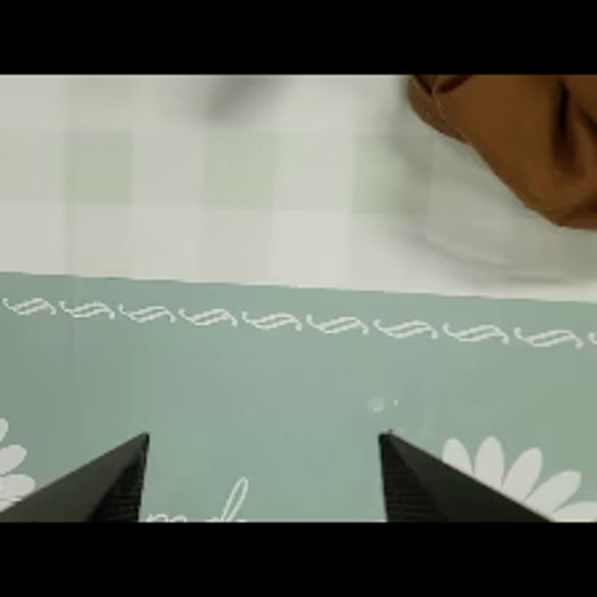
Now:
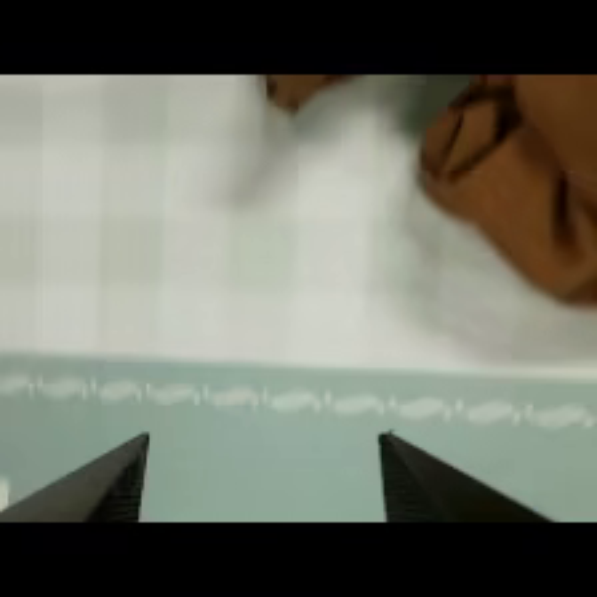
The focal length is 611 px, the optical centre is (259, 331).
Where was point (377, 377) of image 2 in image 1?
[361, 297]
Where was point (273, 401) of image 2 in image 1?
[251, 321]
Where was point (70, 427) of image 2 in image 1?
[40, 348]
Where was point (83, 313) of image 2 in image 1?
[50, 226]
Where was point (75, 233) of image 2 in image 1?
[38, 137]
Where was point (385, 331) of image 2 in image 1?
[371, 249]
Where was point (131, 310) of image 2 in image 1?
[101, 224]
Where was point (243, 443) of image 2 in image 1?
[221, 365]
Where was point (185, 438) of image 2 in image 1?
[160, 360]
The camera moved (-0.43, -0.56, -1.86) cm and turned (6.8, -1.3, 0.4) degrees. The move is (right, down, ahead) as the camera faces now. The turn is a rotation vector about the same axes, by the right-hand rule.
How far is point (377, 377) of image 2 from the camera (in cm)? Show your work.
In image 1: (361, 297)
Lens distortion: small
Without the rotation = (361, 297) rotated by (-6.8, 1.3, -0.4) degrees = (375, 369)
Parallax in y = 369 - 377 = -8 px, too small to triangulate
Estimated depth ≈ 34.6 cm
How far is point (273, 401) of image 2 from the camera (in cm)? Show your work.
In image 1: (251, 321)
Lens distortion: small
Without the rotation = (251, 321) rotated by (-6.8, 1.3, -0.4) degrees = (265, 394)
Parallax in x = 265 - 273 = -8 px, too small to triangulate
Estimated depth ≈ 35.7 cm
